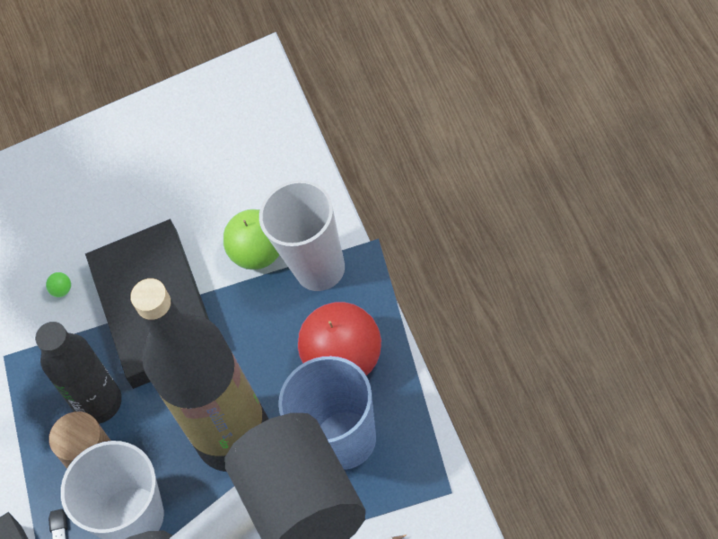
Depth comparison of pixel (x=563, y=163) and the bottle seen at (x=77, y=372): the farther is pixel (x=563, y=163).
From the lens, the cup seen at (x=334, y=405) is about two hundred centimetres away.
The 3D distance between pixel (x=75, y=200) and the cup seen at (x=334, y=405) comes to thirty-nine centimetres.
From the viewpoint of this photo, pixel (x=571, y=128) is three hundred two centimetres away.
Looking through the camera, pixel (x=105, y=141) is about two hundred twenty-two centimetres away.
The z-distance from the camera to pixel (x=301, y=272) is two hundred four centimetres.
The real-world distance between the bottle seen at (x=77, y=372) and pixel (x=30, y=225) is approximately twenty-seven centimetres.
The distance of pixel (x=563, y=163) from pixel (x=187, y=516) is about one hundred sixteen centimetres.
